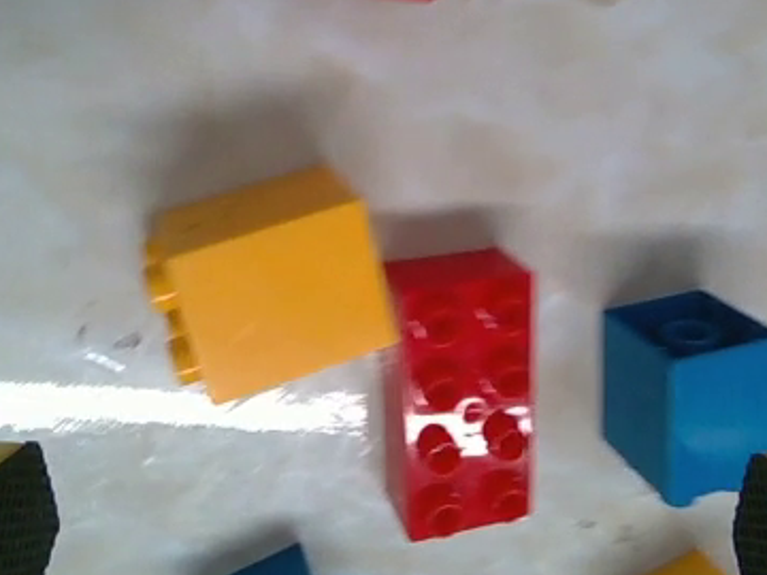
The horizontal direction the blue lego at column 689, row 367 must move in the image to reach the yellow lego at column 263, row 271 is left.
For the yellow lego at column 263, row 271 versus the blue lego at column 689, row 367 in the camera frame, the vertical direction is up.
